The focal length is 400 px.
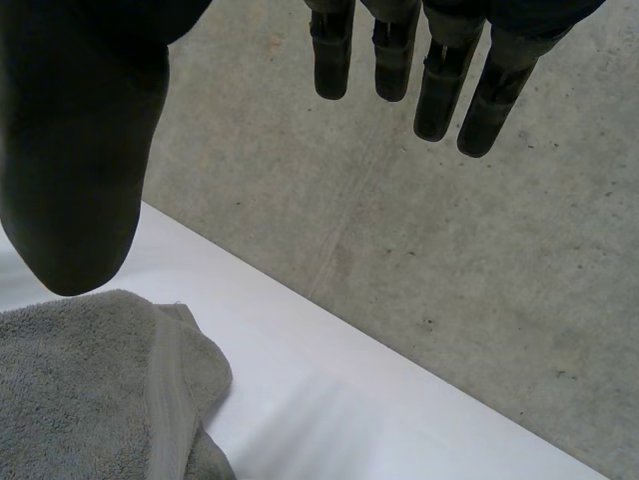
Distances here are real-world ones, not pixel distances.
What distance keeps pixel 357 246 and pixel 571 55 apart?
0.418m

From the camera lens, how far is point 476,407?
61.2 centimetres

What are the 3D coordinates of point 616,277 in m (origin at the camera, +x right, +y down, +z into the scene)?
(0.421, 0.057, 0.546)

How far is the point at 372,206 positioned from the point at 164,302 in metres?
0.364

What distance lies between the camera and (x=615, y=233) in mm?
541

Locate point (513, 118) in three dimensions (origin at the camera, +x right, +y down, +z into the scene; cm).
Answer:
(29.1, -17.4, 57.5)

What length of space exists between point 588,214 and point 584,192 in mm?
32

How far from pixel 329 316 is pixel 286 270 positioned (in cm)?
12.3

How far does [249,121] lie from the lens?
0.753 metres

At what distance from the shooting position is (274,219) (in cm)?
75.3

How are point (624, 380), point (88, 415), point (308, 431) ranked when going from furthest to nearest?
1. point (624, 380)
2. point (308, 431)
3. point (88, 415)

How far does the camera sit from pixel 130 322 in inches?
14.50

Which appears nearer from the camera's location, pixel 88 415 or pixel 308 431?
pixel 88 415

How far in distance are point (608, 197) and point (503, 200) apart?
0.133 m

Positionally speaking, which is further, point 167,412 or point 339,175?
point 339,175

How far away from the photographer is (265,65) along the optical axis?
0.727 metres

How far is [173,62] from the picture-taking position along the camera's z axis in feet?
2.663

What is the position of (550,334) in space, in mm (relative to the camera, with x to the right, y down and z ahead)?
(352, 147, 586)

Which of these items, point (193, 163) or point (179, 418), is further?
point (193, 163)

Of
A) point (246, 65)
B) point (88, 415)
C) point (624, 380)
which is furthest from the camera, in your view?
point (246, 65)

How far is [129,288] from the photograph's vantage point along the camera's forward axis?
548mm

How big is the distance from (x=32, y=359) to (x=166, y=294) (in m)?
0.284

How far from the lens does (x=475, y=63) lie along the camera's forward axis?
0.587 meters
